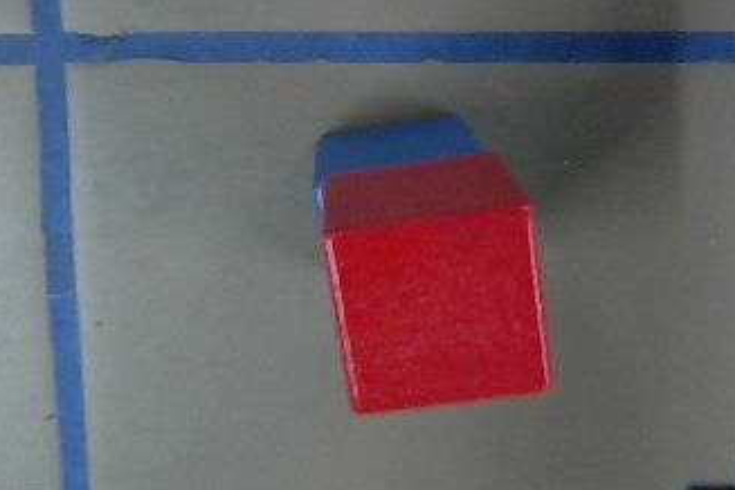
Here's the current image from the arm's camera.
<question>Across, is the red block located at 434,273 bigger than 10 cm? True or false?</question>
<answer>false</answer>
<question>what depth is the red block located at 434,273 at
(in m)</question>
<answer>That's 0.246 m.</answer>
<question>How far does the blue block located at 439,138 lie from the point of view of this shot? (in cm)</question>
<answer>30.9 cm, roughly.</answer>
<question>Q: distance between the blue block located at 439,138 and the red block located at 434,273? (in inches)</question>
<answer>Around 2.8 in.</answer>
